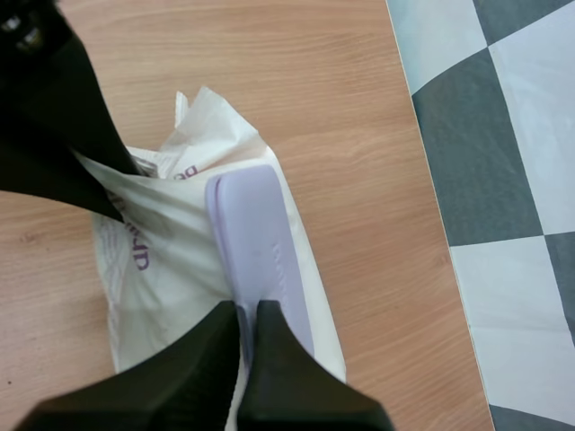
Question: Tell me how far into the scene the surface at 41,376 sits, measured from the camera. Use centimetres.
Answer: 17.8 centimetres

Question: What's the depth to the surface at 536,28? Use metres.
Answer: 0.248 metres

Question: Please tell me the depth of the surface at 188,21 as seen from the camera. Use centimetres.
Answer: 26.4 centimetres

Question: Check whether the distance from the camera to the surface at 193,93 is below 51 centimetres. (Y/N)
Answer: Y

